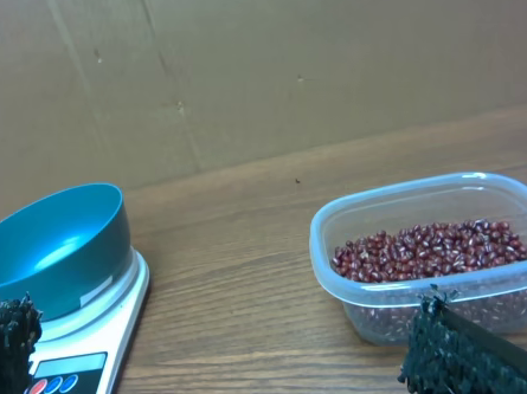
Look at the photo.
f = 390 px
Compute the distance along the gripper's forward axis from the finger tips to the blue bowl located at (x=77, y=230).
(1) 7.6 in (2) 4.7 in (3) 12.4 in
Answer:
3
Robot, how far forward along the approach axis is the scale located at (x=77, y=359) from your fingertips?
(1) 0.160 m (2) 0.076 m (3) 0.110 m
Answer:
1
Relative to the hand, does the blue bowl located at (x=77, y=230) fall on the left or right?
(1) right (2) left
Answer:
2
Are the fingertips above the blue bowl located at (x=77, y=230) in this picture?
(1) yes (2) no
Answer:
2
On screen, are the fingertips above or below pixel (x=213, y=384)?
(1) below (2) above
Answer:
2
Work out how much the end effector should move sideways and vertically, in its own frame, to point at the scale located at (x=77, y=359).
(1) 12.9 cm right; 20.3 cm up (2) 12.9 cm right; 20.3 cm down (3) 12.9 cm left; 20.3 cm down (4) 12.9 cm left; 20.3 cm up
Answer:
3
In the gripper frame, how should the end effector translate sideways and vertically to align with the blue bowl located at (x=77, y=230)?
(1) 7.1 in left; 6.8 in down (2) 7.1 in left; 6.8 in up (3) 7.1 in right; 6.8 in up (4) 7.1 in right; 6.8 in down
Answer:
1
